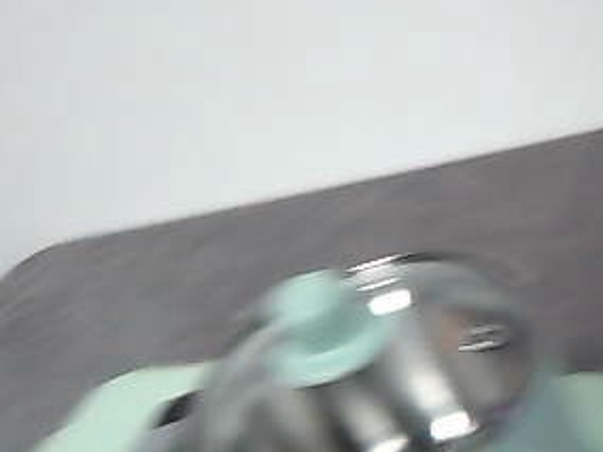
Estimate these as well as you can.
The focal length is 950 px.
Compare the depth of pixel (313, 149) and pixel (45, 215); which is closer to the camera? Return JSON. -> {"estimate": "pixel (313, 149)"}
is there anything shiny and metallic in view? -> Yes, there's a shiny silver rounded object.
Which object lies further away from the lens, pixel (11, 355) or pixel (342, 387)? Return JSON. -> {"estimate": "pixel (11, 355)"}
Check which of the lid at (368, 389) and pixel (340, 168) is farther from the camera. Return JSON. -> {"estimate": "pixel (340, 168)"}
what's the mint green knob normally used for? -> It's for gripping and lifting the thing it's attached to.
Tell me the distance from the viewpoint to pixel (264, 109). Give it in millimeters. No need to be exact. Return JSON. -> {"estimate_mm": 918}
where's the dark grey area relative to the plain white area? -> below the white area
